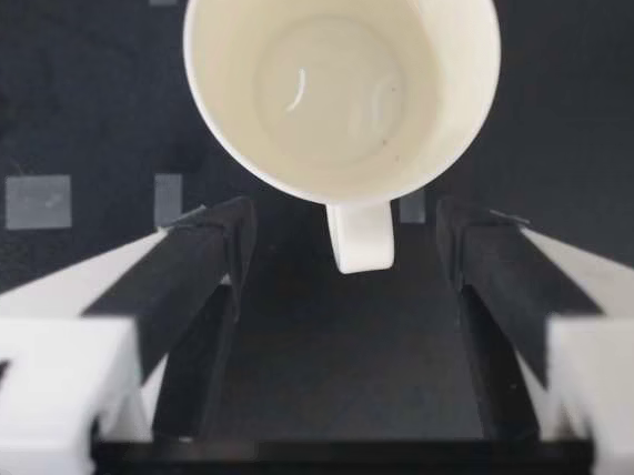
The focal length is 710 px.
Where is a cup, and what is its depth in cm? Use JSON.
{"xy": [343, 59], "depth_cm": 25.8}
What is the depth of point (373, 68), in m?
0.259
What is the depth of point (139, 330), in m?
0.069
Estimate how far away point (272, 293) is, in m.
0.263
